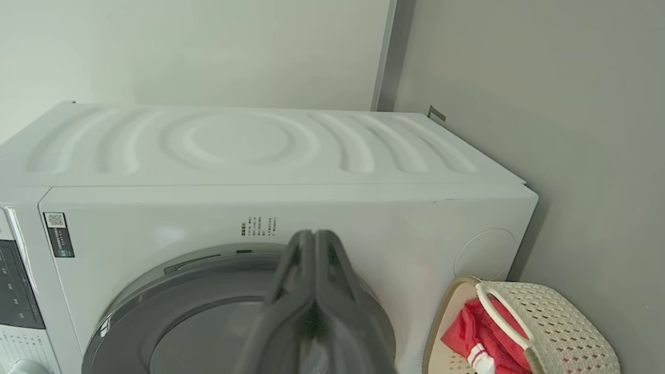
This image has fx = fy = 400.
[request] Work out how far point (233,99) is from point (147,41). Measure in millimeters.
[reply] 247 mm
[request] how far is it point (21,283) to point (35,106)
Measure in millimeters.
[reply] 719 mm
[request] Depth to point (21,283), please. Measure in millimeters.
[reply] 456 mm
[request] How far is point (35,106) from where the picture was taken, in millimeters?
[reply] 979 mm
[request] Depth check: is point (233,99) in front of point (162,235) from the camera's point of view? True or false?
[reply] False
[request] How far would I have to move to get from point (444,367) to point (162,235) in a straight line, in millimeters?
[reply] 491 mm
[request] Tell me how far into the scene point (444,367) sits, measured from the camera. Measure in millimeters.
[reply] 634 mm
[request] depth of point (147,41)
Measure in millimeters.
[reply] 995 mm
